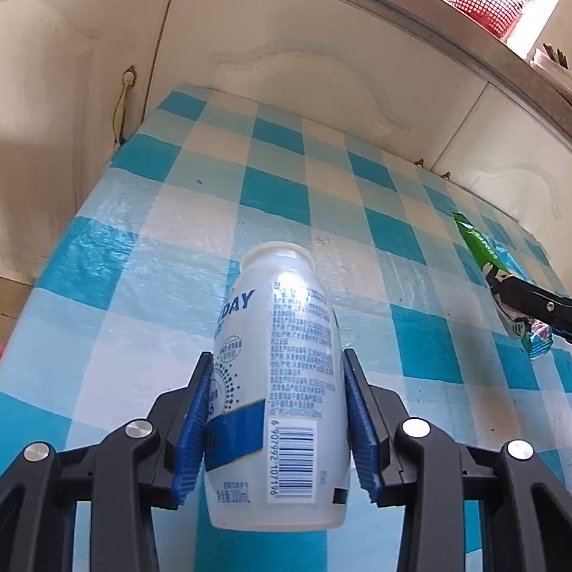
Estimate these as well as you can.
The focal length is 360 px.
(1) Give your best guess for how wide the white bottle at (278,412) is.
Solution: It's about 37 millimetres across.
(2) The green snack packet at (533,336) to the white bottle at (278,412), how far?
Solution: Straight line: 189 millimetres.
(3) Tell me which of the white bottle at (278,412) and the green snack packet at (533,336) is more distant from the lens.
Solution: The green snack packet sits farther back.
